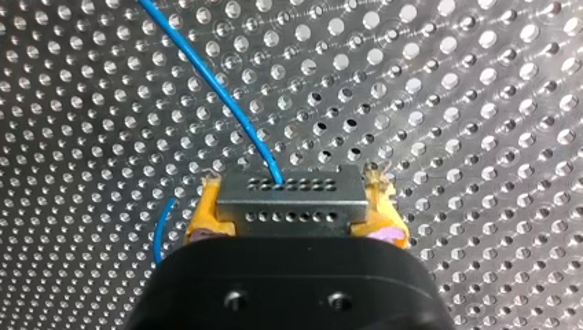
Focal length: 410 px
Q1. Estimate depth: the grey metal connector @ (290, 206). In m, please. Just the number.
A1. 0.117

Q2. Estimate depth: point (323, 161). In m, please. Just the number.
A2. 0.281

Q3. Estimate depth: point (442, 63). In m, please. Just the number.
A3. 0.234

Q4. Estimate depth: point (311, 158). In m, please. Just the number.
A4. 0.282

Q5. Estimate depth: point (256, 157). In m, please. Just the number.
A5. 0.293

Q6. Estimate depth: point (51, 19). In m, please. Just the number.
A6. 0.284

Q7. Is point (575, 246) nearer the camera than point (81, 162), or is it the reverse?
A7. point (575, 246)

